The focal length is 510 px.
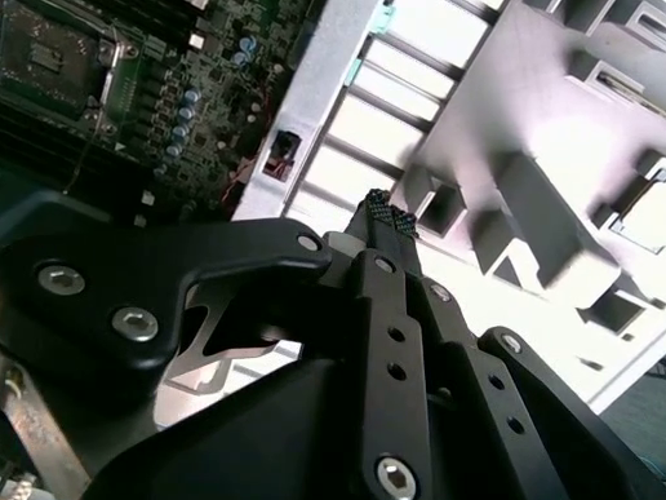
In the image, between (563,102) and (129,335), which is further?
(563,102)

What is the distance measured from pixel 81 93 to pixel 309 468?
34.1 cm

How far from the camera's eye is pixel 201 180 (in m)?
0.367

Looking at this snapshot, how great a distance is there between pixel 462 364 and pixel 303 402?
3.4cm

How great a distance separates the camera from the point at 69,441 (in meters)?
0.065

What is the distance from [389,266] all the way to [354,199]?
0.271 m

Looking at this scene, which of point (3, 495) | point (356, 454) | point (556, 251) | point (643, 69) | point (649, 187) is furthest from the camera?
point (3, 495)

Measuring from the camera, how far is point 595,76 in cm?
30.9

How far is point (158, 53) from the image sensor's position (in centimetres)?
32.4

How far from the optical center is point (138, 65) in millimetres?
328

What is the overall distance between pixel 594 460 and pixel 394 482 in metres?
0.049

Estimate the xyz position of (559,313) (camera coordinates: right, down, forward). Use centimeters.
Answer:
(19.5, 5.5, 43.5)

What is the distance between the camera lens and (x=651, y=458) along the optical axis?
1.719m

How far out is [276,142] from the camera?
0.638ft

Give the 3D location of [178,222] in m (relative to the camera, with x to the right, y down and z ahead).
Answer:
(-0.113, -0.020, 0.379)

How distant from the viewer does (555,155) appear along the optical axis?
1.177 ft

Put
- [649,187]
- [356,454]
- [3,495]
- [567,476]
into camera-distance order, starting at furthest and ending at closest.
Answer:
[3,495], [649,187], [567,476], [356,454]

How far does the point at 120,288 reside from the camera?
3.07 inches

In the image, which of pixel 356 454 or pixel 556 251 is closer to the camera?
pixel 356 454

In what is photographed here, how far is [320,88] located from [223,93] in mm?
171

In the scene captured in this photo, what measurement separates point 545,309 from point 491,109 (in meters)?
0.186

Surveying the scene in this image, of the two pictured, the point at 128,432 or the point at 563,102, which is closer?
the point at 128,432

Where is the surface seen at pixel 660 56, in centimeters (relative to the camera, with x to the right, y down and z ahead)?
(20.8, -12.3, 32.2)
